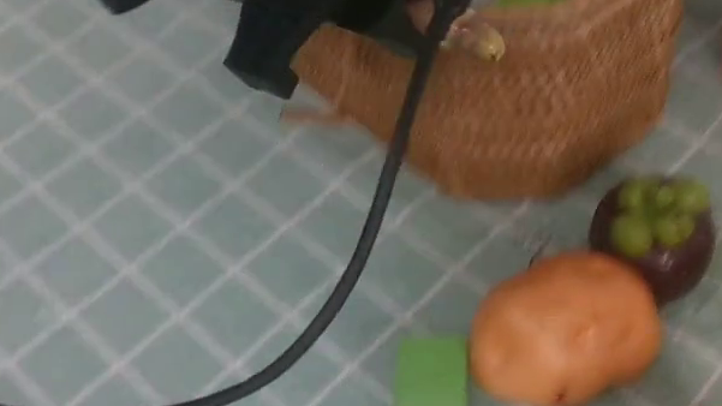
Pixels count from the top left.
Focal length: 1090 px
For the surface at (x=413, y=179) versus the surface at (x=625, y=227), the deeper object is the surface at (x=413, y=179).
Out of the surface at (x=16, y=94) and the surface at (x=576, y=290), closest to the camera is the surface at (x=576, y=290).
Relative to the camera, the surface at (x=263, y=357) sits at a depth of 57 cm.
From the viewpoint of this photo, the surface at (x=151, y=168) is 67 cm away.
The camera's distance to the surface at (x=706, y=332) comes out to 55 cm.
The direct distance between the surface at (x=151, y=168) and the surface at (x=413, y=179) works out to 16 cm.
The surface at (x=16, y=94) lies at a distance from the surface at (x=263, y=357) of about 28 cm.
